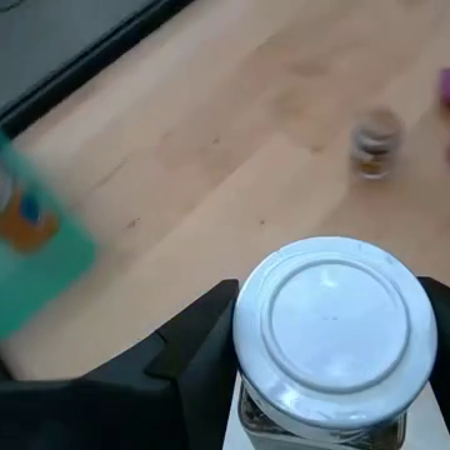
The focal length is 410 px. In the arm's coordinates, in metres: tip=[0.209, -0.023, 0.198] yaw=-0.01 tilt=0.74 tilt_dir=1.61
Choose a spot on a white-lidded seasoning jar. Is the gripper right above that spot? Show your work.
White-lidded seasoning jar: pixel (335, 331)
Spot straight below the gripper: (320, 299)
Error right in the picture ≈ 0.002 m
Error up in the picture ≈ -0.012 m
Picture right, in the arm's axes = (cos(yaw), sin(yaw)) = (cos(-0.01), sin(-0.01)) = (1.000, -0.010)
Picture up, in the arm's axes = (-sin(yaw), cos(yaw)) = (0.010, 1.000)
Move = error right × picture right + error up × picture up = 0.002 × (1.000, -0.010) + (-0.012) × (0.010, 1.000) = (0.002, -0.012) m
Goal = tip + move = (0.209, -0.023) + (0.002, -0.012) = (0.211, -0.035) m
Length of the move = √(0.002² + (-0.012)²) = 0.012 m
Lined up (within 0.02 m)? 0.012 < 0.02, so yes
